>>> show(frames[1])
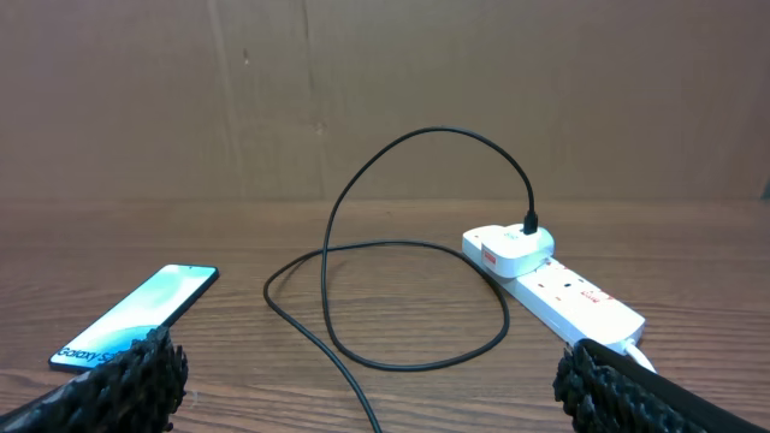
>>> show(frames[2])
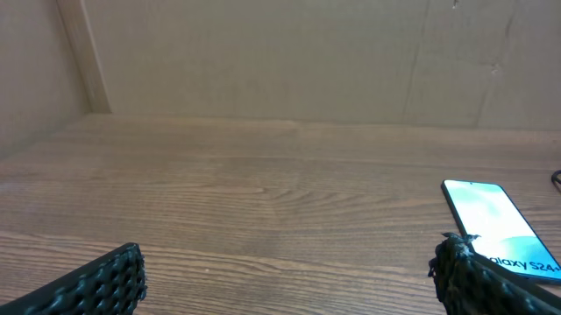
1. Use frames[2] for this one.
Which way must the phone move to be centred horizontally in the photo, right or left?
left
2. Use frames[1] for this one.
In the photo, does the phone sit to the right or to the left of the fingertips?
left
